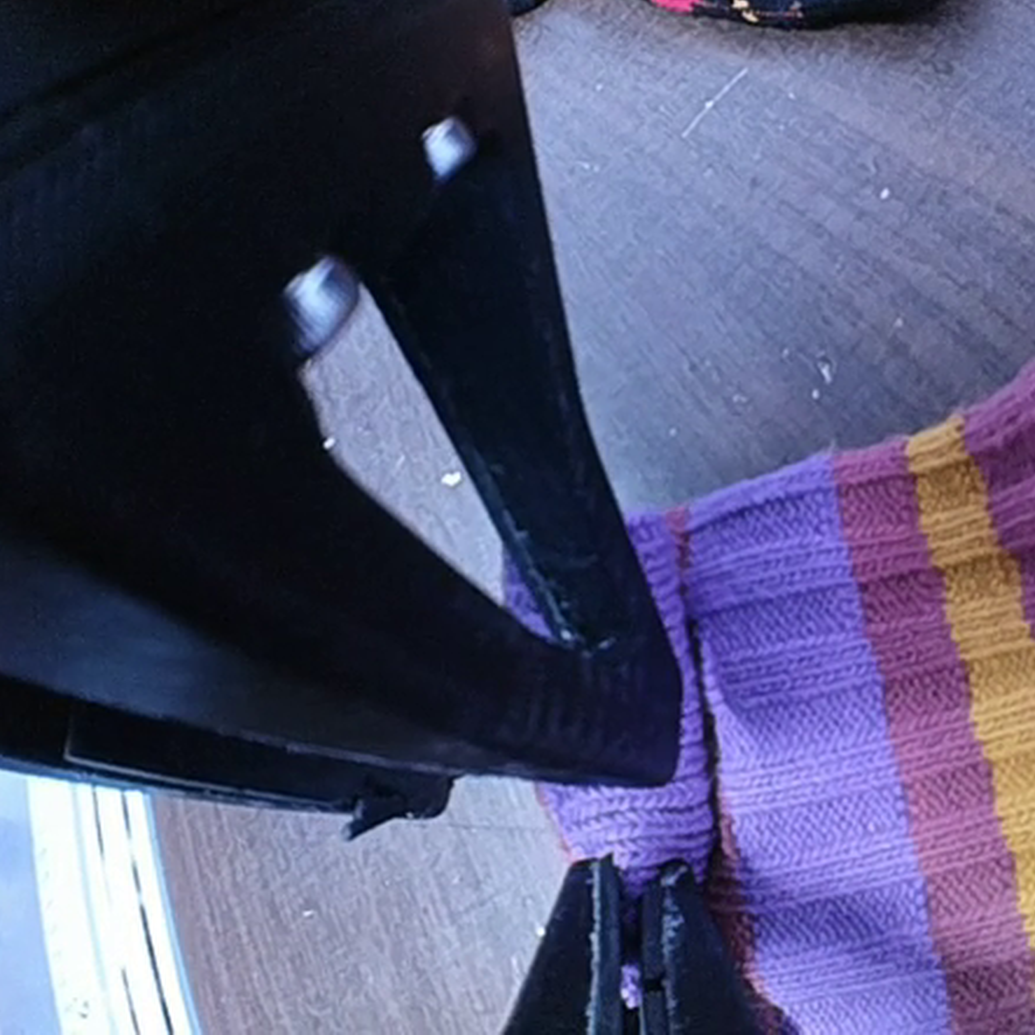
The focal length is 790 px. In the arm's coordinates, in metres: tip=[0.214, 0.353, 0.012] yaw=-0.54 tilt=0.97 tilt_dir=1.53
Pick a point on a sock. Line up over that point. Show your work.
Sock: at (1017, 655)
Where the gripper would land: (671, 885)
Gap right in the picture ≈ 0.049 m
Gap up in the picture ≈ 0.025 m
Picture right, in the arm's axes = (cos(yaw), sin(yaw)) = (cos(-0.54), sin(-0.54)) = (0.858, -0.514)
Picture up, in the arm's axes = (-sin(yaw), cos(yaw)) = (0.514, 0.858)
Move = gap right · picture right + gap up · picture up = 0.049 · (0.858, -0.514) + 0.025 · (0.514, 0.858) = (0.055, -0.004) m
New position = tip + move = (0.214, 0.353) + (0.055, -0.004) = (0.269, 0.349) m
Length of the move = √(0.055² + (-0.004)²) = 0.055 m
Lined up before the move (within 0.02 m)? 0.055 ≥ 0.02, so no
